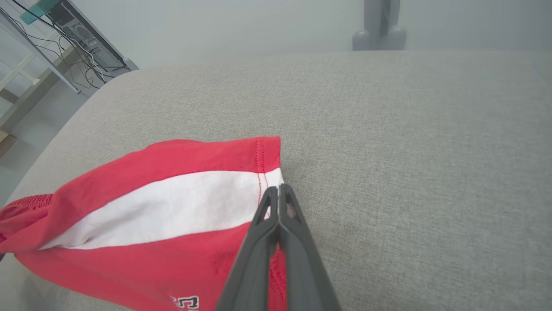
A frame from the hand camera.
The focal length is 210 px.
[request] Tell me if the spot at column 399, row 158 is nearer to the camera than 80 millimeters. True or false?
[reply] false
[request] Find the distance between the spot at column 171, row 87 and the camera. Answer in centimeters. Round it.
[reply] 35 centimeters
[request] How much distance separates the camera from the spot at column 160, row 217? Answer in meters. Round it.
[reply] 0.15 meters
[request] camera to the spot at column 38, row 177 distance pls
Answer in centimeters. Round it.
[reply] 36 centimeters
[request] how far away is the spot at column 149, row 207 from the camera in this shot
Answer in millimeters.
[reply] 155 millimeters
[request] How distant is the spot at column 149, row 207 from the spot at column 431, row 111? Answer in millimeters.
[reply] 244 millimeters
